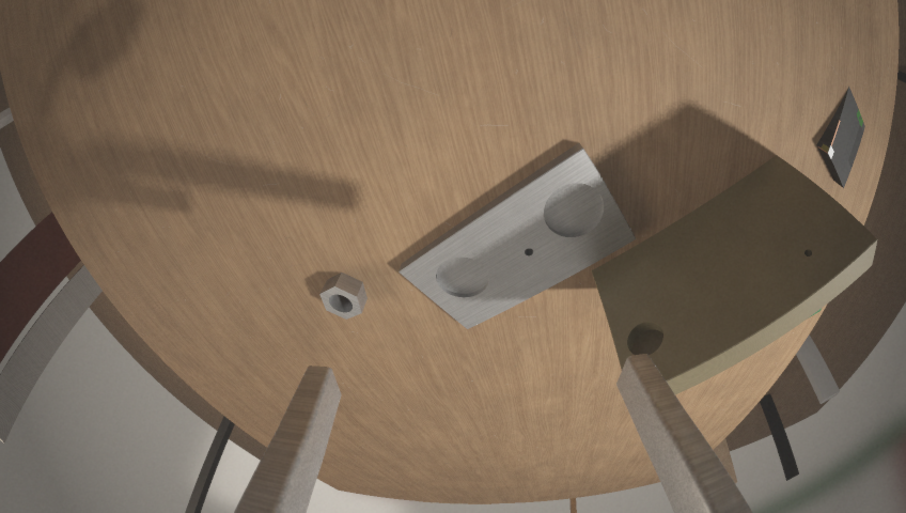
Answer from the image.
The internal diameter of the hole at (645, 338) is 2.3 cm.
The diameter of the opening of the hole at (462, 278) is 3.7 cm.
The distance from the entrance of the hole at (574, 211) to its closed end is 0.4 cm.
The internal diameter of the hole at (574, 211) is 3.8 cm.
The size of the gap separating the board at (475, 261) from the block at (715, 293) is 1.3 cm.
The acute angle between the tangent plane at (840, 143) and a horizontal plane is 12 degrees.
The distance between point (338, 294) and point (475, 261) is 10.8 cm.
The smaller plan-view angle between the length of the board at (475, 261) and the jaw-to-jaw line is 40 degrees.
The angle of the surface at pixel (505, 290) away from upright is 90 degrees.
